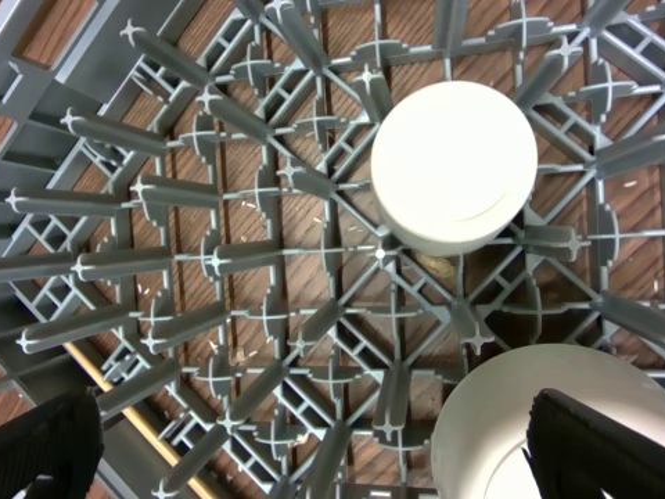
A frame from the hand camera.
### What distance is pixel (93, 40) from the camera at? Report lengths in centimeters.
25.2 centimetres

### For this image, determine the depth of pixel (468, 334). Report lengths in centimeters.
21.9 centimetres

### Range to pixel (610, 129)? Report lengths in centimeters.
24.6 centimetres

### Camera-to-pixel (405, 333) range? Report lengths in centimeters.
27.3 centimetres

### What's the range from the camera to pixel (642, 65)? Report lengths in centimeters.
23.5 centimetres

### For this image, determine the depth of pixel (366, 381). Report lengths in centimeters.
27.8 centimetres

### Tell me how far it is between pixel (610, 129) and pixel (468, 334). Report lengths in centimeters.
13.7 centimetres

